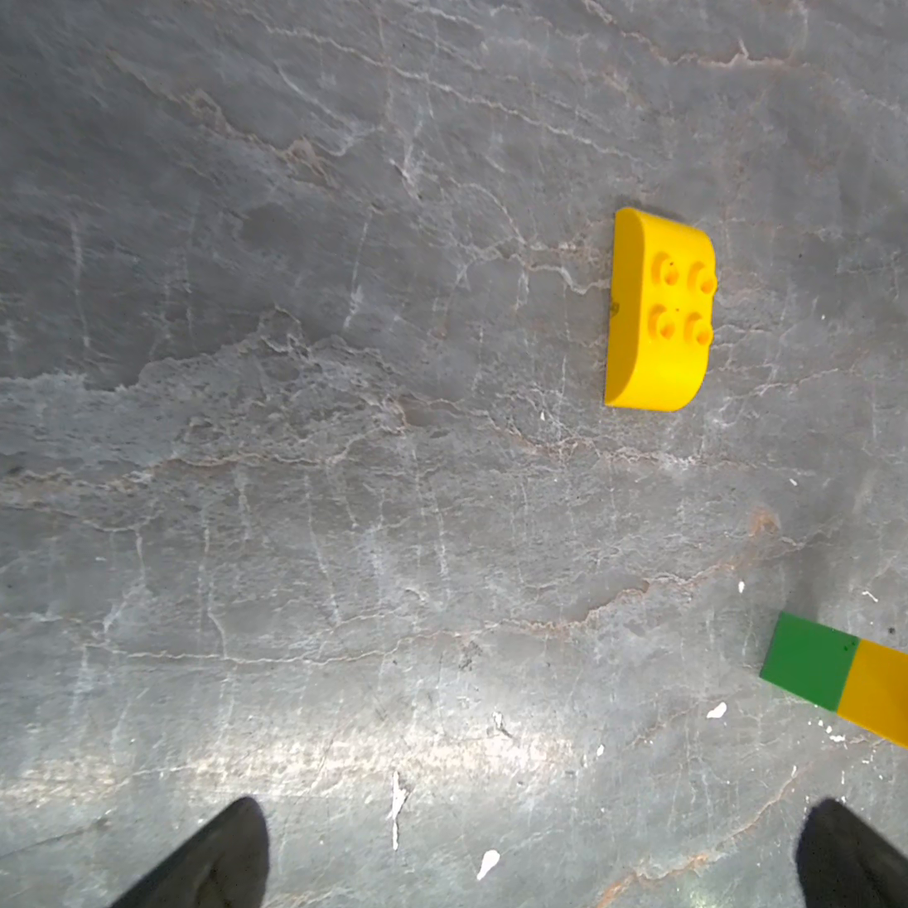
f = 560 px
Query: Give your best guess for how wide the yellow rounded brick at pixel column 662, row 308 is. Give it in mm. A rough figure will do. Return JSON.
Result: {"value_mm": 36}
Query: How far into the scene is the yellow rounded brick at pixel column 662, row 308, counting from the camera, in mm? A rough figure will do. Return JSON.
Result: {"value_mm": 185}
